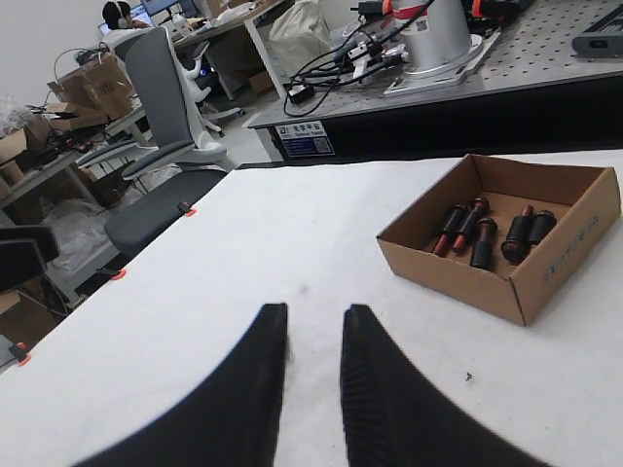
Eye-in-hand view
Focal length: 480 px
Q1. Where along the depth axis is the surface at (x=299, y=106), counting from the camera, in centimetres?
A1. Around 91.1 cm.

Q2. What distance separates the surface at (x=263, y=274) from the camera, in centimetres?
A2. I'd estimate 61.3 cm.

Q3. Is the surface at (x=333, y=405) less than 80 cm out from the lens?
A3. Yes.

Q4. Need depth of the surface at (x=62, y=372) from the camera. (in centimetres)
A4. Somewhere near 64.6 cm.

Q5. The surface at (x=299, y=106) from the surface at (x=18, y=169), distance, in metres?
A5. Estimated: 1.799 m.

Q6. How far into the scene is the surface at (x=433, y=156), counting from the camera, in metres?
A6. I'd estimate 0.722 m.

